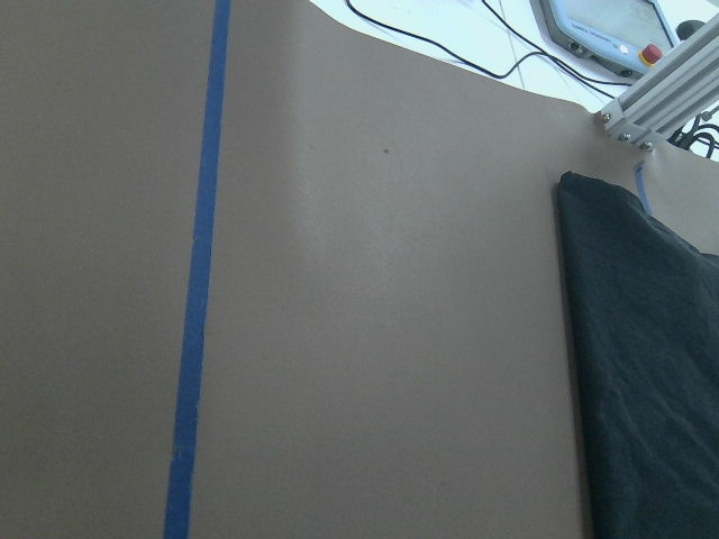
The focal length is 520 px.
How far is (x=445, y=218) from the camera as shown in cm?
36.6

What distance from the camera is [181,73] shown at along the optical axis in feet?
1.054

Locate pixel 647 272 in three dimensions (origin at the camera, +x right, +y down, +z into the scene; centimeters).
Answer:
(23.9, 0.0, 43.4)

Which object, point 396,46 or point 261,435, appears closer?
point 261,435

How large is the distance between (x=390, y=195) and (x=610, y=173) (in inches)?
10.00

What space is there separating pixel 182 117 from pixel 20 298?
0.448 ft

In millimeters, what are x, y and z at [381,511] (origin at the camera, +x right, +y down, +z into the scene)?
(11, 118, 258)

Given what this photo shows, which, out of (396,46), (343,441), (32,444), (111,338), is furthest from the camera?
(396,46)

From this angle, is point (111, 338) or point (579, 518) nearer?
point (111, 338)

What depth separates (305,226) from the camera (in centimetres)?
31.2

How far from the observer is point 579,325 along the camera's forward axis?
1.220 ft

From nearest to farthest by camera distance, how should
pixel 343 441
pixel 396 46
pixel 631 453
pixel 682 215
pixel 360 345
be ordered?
pixel 343 441 → pixel 360 345 → pixel 631 453 → pixel 396 46 → pixel 682 215

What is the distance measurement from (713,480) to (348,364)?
0.289 meters

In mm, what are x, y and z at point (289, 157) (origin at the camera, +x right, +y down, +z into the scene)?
(-45, -72, 329)

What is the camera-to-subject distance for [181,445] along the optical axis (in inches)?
9.16

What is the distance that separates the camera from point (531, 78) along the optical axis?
0.707 metres

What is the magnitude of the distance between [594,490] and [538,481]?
0.043 m

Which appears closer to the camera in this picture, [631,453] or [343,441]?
[343,441]

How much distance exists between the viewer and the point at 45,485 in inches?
8.10

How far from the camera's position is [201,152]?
30.3cm

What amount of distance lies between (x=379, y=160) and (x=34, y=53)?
0.211 meters

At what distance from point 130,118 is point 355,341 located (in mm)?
178

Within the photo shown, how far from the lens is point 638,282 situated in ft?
1.390
